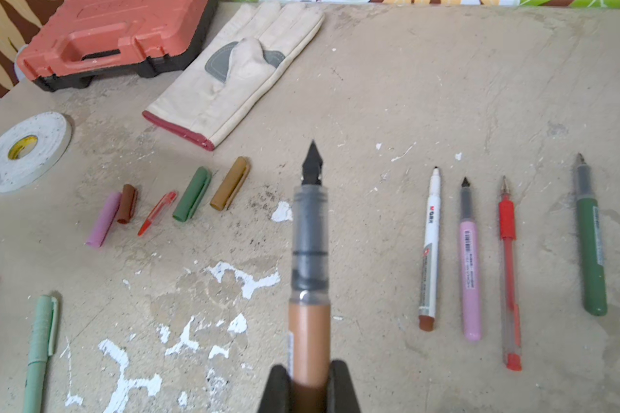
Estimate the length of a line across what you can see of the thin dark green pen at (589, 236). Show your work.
Real span ≈ 11.4 cm
Edge pixels: (584, 159), (596, 315)
Apparent span = √((596 − 584)² + (315 − 159)²) = 156 px
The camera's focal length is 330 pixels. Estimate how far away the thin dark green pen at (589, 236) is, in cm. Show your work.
Distance = focal length × real span ÷ apparent span = 330 × 11.4 ÷ 156 = 24.1 cm
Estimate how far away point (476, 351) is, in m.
0.213
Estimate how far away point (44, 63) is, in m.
0.466
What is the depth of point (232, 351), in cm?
24.6
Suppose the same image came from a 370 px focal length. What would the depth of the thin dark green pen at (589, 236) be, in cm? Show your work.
Distance = focal length × real span ÷ apparent span = 370 × 11.4 ÷ 156 = 27.0 cm
